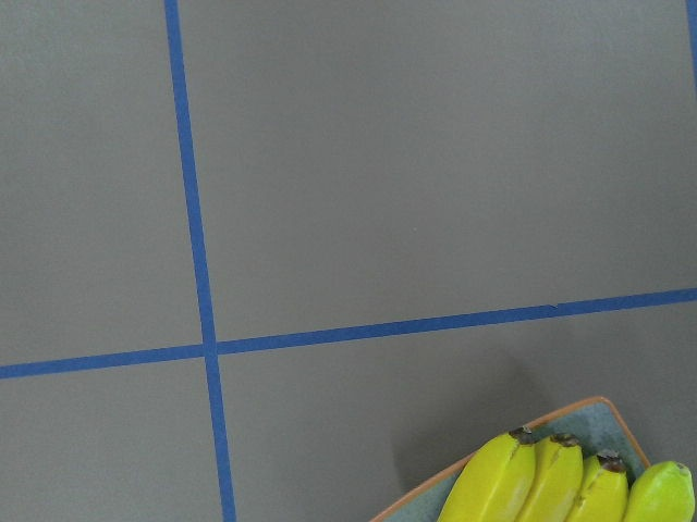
Prompt: 0.6 m — is the surface at [639, 129] closer than that to the camera?
Response: Yes.

Prompt: More than 0.87 m between the camera and the surface at [618, 89]?
Response: No.

Prompt: Between the surface at [367, 145] and the surface at [618, 89], what's the distance?
Response: I'd say 0.199 m.

Prompt: Would you say the surface at [203, 37] sits under 0.6 m away from the camera?
Response: Yes.

Prompt: Determine whether the surface at [430, 396] is located at a distance greater than 0.8 m from the camera.
Response: No.

Prompt: Is the surface at [374, 163] at less than 0.7 m from the camera?
Response: Yes.

Prompt: In the actual world, the surface at [430, 396] is how far from the surface at [203, 37]?
Response: approx 0.328 m

